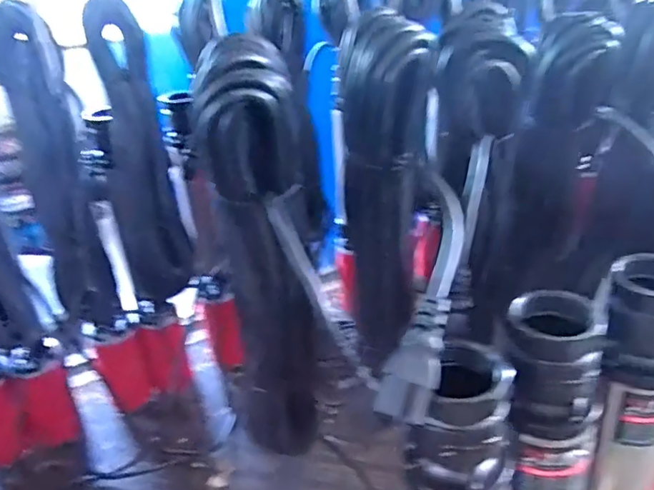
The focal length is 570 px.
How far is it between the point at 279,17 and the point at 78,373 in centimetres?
69.8

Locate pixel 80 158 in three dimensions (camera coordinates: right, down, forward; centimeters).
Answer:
(-28.0, -9.9, 65.7)

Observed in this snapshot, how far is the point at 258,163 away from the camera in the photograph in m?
0.343

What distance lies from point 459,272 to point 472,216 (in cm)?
3.9

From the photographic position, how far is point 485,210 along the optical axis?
1.517 ft

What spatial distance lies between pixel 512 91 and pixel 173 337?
82.2 cm

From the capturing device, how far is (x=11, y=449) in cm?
99.4

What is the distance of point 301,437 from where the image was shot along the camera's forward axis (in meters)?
0.478

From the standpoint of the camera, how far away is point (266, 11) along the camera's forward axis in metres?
0.704

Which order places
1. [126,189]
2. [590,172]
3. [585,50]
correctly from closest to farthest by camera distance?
[585,50] → [590,172] → [126,189]

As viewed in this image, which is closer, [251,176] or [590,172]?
[251,176]

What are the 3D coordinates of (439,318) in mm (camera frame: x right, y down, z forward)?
(58, 38, 289)

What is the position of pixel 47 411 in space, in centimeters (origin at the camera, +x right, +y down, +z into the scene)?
(-49.4, 29.4, 102.5)

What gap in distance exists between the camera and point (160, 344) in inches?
41.56

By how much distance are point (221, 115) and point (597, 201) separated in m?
0.456

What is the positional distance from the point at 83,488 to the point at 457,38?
85.8cm

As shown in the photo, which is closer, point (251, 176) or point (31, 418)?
point (251, 176)

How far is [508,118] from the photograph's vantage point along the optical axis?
445 millimetres

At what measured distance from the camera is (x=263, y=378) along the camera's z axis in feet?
1.495

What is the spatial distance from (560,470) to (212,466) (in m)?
0.663

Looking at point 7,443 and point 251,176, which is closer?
point 251,176

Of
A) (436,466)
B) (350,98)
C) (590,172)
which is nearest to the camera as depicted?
(436,466)

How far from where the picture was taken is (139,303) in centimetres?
96.5
